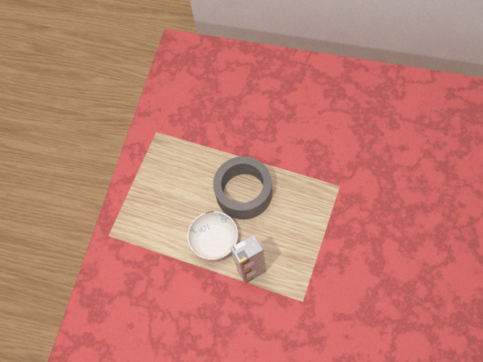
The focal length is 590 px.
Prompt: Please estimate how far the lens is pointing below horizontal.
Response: 66°

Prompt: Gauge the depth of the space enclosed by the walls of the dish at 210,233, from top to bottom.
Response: 3 centimetres

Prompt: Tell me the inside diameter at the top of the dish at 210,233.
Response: 9 centimetres

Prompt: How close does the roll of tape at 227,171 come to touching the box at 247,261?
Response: 7 centimetres

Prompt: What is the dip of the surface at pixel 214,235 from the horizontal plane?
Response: 0°

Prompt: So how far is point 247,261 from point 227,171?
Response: 21 centimetres

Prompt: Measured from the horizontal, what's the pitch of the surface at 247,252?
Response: 0°

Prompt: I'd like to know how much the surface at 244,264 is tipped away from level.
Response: 89°

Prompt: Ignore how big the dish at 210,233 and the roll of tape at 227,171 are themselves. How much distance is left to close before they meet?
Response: 1 centimetre

